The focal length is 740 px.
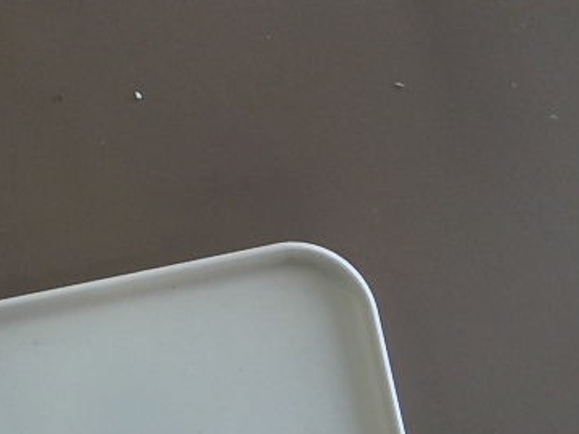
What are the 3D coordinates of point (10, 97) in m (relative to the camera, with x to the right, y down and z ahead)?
(-0.129, -0.055, 0.330)

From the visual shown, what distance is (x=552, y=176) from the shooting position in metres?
0.32

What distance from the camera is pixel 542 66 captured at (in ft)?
1.04

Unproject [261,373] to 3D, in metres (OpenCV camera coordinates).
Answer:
(-0.012, 0.067, 0.324)

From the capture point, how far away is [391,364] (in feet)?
1.06

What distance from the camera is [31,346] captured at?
33.0 cm

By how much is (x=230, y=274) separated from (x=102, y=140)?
0.274 ft

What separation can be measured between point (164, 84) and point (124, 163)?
1.57 inches

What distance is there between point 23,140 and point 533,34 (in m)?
0.23

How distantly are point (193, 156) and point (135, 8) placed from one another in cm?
7.2

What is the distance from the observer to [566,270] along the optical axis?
0.32 meters

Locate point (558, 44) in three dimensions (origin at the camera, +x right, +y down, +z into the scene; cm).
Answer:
(11.1, -7.2, 31.6)

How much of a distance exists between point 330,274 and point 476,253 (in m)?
0.06

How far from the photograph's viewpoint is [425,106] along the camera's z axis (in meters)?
0.32

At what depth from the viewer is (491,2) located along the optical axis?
1.040 ft

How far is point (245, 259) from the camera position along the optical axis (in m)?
0.32

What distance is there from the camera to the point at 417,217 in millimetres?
321

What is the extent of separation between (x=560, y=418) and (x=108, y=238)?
203mm
